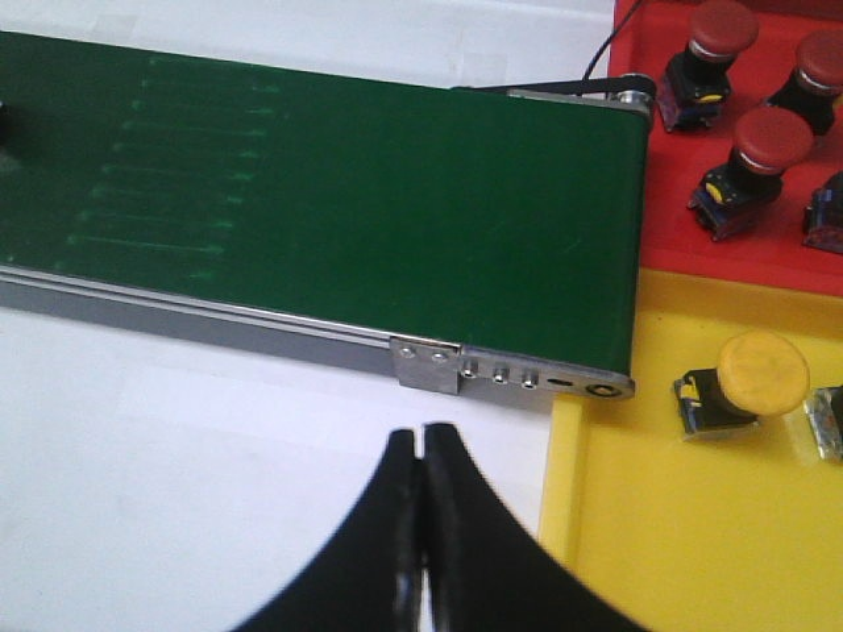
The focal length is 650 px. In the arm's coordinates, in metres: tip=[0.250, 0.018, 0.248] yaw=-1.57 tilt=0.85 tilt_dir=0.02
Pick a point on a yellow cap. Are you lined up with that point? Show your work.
Yellow cap: pixel (761, 371)
Where the gripper would land if it went straight down: (447, 588)
Gap right in the image ≈ 0.139 m
Gap up in the image ≈ 0.078 m
Image right, in the arm's axes = (cos(yaw), sin(yaw)) = (cos(-1.57), sin(-1.57)) = (0.001, -1.000)
Image up, in the arm's axes = (-sin(yaw), cos(yaw)) = (1.000, 0.001)
Move = gap right · image right + gap up · image up = 0.139 · (0.001, -1.000) + 0.078 · (1.000, 0.001) = (0.078, -0.139) m
Target = tip + move = (0.250, 0.018) + (0.078, -0.139) = (0.328, -0.121) m
Distance to move = √(0.078² + (-0.139)²) = 0.159 m
Lined up (within 0.02 m)? 0.159 ≥ 0.02, so no
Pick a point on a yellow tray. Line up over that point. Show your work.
Yellow tray: pixel (694, 533)
Where the gripper would land if it went straight down: (447, 588)
Gap right in the image ≈ 0.124 m
Gap up in the image ≈ 0.023 m
Image right, in the arm's axes = (cos(yaw), sin(yaw)) = (cos(-1.57), sin(-1.57)) = (0.001, -1.000)
Image up, in the arm's axes = (-sin(yaw), cos(yaw)) = (1.000, 0.001)
Move = gap right · image right + gap up · image up = 0.124 · (0.001, -1.000) + 0.023 · (1.000, 0.001) = (0.023, -0.124) m
Target = tip + move = (0.250, 0.018) + (0.023, -0.124) = (0.273, -0.106) m
Distance to move = √(0.023² + (-0.124)²) = 0.126 m
Lined up already (within 0.02 m)? 0.126 ≥ 0.02, so no
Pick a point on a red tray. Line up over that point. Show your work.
Red tray: pixel (768, 256)
Where the gripper would land if it went straight down: (447, 588)
Gap right in the image ≈ 0.195 m
Gap up in the image ≈ 0.176 m
Image right, in the arm's axes = (cos(yaw), sin(yaw)) = (cos(-1.57), sin(-1.57)) = (0.001, -1.000)
Image up, in the arm's axes = (-sin(yaw), cos(yaw)) = (1.000, 0.001)
Move = gap right · image right + gap up · image up = 0.195 · (0.001, -1.000) + 0.176 · (1.000, 0.001) = (0.176, -0.195) m
Target = tip + move = (0.250, 0.018) + (0.176, -0.195) = (0.426, -0.177) m
Distance to move = √(0.176² + (-0.195)²) = 0.263 m
Lined up already (within 0.02 m)? 0.263 ≥ 0.02, so no
